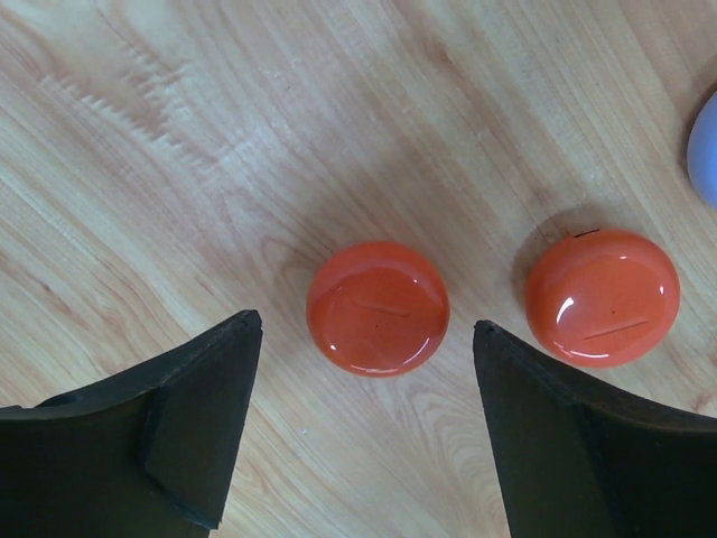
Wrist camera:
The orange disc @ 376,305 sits 11 mm from the gripper's fingertips.
